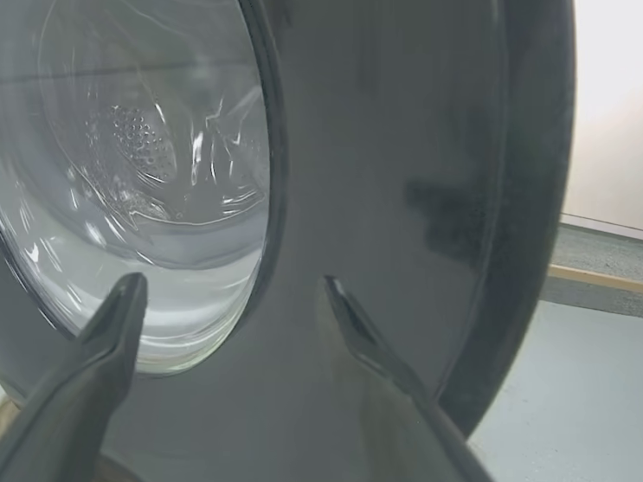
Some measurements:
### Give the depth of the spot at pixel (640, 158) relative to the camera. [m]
roughly 1.407 meters

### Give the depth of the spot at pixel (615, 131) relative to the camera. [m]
roughly 1.377 meters

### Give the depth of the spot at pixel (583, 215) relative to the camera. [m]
roughly 1.506 meters

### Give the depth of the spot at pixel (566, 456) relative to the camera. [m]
roughly 0.803 meters

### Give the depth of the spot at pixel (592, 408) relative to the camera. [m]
roughly 0.937 meters

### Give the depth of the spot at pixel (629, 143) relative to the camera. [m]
roughly 1.390 meters

